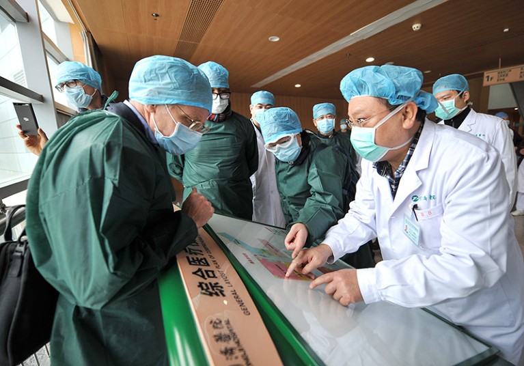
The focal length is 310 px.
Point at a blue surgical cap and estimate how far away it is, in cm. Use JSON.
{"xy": [388, 85], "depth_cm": 78.9}
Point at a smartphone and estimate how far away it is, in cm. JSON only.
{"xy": [26, 118], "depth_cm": 120.5}
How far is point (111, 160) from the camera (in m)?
0.582
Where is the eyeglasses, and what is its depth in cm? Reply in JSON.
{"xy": [366, 120], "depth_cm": 85.0}
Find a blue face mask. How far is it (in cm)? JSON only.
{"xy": [369, 140], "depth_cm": 84.8}
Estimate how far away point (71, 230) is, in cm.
56.5
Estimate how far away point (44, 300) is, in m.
0.687
